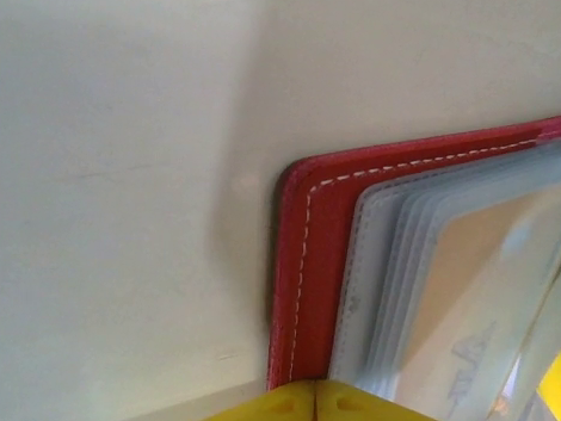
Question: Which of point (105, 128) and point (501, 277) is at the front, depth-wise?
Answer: point (105, 128)

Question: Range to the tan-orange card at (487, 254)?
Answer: around 88 mm

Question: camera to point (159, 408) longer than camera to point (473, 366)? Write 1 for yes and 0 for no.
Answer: 0

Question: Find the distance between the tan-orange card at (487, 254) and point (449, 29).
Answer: around 42 mm

